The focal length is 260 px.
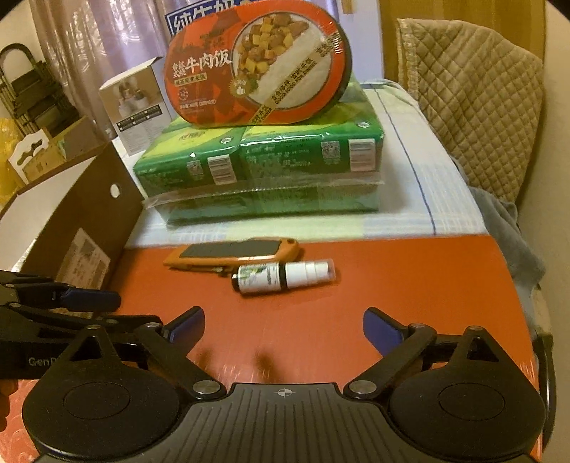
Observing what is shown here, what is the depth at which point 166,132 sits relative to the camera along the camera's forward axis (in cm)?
30.0

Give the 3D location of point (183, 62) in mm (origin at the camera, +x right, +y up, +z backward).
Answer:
(-110, 203, -226)

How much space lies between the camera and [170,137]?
0.285 m

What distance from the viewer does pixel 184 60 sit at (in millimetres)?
224

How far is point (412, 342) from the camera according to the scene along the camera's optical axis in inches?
3.07

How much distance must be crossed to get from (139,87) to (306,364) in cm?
55.7

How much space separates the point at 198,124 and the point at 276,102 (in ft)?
0.333

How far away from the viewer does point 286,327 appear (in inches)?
8.41

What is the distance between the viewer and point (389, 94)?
47.8cm

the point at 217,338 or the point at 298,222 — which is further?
the point at 298,222

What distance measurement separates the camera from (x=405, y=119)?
1.321ft

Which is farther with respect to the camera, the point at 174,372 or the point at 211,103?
the point at 211,103

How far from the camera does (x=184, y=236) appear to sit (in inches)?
11.88

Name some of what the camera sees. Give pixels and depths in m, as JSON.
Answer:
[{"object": "red mat", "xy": [410, 278], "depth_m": 0.218}, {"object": "spray bottle", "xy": [283, 273], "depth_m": 0.226}, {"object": "orange utility knife", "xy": [232, 254], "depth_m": 0.255}]

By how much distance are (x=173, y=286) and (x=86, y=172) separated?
0.176 m

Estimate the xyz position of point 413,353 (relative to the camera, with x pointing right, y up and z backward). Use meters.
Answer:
(0.040, -0.033, -0.071)

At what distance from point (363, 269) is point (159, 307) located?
206 mm

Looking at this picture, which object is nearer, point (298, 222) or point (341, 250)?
point (341, 250)
